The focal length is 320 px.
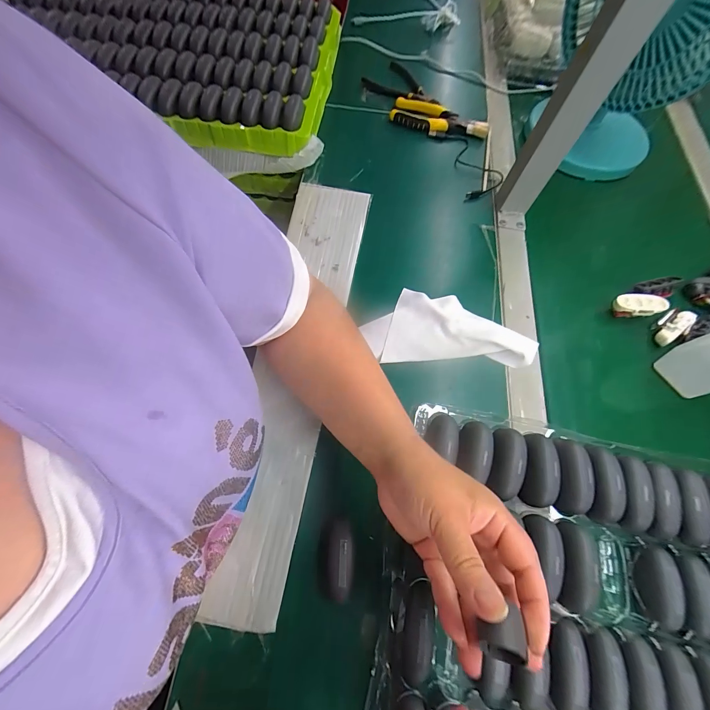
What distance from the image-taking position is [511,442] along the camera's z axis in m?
0.32

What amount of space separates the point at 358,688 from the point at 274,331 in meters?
0.31

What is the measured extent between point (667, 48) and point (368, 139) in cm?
41.2

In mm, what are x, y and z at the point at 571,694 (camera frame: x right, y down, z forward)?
(171, 268, 261)

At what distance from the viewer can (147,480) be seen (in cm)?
18.6

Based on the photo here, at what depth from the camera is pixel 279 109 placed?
1.585 ft

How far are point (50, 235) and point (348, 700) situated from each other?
0.38 meters

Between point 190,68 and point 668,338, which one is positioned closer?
point 668,338

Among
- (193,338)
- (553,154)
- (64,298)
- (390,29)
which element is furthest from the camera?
(390,29)

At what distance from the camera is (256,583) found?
0.969ft

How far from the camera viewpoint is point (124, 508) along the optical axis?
7.09 inches

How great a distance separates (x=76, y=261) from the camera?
5.28 inches

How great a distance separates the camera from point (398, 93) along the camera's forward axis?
587 millimetres

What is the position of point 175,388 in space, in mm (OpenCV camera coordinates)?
(-110, 20, 194)

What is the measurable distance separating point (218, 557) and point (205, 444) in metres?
0.14

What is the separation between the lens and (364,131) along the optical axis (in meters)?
0.61

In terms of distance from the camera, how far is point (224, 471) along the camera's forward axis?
0.24m

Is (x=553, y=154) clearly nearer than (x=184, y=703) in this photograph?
No

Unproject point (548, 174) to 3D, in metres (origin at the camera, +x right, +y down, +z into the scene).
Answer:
(0.254, -0.239, 0.436)

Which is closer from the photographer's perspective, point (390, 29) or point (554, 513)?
point (554, 513)

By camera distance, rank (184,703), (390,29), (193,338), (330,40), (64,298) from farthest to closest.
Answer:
(390,29) > (330,40) > (184,703) > (193,338) > (64,298)

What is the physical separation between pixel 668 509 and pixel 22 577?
0.48 meters
